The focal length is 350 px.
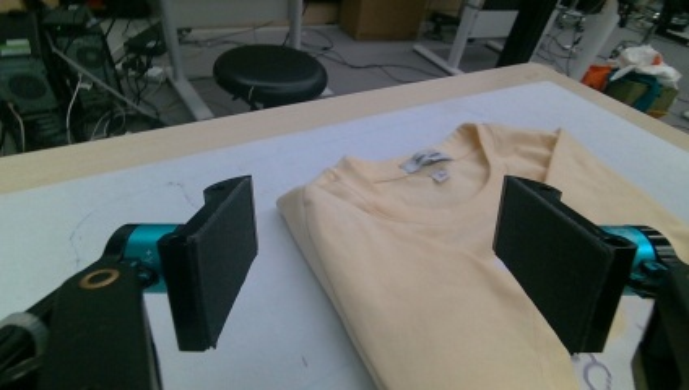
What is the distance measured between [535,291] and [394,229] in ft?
0.543

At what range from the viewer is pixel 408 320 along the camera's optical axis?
199 millimetres

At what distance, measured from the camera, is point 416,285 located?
8.68 inches

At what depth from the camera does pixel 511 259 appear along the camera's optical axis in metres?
0.100

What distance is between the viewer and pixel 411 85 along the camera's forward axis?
49.0 centimetres

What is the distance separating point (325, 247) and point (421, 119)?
0.233 meters

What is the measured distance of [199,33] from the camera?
2.065 meters

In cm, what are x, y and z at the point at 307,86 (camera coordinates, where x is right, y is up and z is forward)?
(-9.8, 28.8, 93.8)

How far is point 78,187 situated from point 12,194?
0.038 metres

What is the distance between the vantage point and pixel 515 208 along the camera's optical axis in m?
0.098

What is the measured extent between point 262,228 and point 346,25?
2521 mm

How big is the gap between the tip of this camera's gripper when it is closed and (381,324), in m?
0.102

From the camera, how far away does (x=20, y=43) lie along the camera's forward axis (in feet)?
3.440

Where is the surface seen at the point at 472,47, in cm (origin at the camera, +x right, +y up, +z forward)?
(91.0, 105.2, 251.0)

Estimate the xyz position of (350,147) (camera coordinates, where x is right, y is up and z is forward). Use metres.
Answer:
(0.005, 0.045, 0.334)

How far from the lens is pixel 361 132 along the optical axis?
35.5 centimetres

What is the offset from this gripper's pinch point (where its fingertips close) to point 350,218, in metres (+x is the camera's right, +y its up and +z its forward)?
(-0.006, -0.008, 0.120)

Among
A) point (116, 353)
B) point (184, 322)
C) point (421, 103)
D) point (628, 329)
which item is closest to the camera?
point (116, 353)

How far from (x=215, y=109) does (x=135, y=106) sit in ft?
0.999

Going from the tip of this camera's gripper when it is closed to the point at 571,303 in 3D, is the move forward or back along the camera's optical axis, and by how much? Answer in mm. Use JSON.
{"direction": "back", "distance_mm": 38}

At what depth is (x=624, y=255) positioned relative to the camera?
0.066 m

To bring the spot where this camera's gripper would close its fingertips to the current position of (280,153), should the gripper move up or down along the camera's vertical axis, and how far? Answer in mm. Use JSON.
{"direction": "up", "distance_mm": 44}

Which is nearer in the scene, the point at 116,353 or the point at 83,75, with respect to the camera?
the point at 116,353

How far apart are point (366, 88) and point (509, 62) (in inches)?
30.70

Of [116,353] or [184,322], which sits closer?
[116,353]

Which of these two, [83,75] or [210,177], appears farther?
[83,75]

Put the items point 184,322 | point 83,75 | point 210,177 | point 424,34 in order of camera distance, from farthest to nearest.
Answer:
point 424,34, point 83,75, point 210,177, point 184,322
